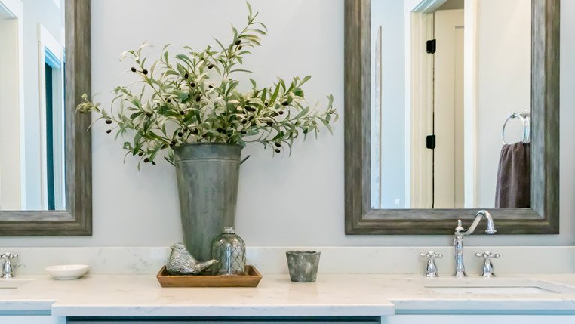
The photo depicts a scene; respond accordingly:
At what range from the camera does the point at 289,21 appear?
6.12ft

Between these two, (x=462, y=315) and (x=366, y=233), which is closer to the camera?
(x=462, y=315)

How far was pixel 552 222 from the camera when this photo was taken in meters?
1.94

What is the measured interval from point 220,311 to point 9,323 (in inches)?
20.7

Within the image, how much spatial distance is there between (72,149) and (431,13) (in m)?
1.29

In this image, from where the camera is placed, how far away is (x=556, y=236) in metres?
1.95

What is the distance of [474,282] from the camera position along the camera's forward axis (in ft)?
5.77

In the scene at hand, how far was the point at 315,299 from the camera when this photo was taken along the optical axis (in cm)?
134

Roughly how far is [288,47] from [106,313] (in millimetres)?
1087

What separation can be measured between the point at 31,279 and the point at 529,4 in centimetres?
190

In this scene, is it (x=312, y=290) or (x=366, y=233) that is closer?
(x=312, y=290)

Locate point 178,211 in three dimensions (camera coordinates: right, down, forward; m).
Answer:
(-0.38, 0.17, 1.77)

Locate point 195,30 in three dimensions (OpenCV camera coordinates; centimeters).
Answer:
(-32, -44, 181)

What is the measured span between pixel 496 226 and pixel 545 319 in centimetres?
56

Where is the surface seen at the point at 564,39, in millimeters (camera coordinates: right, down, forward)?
(909, -400, 2011)

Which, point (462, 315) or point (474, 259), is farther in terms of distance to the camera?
point (474, 259)

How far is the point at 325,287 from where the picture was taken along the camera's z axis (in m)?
1.55

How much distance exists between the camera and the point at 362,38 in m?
1.88

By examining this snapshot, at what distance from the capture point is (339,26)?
74.4 inches

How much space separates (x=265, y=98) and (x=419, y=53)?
55cm

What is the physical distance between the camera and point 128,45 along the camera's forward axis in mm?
1774
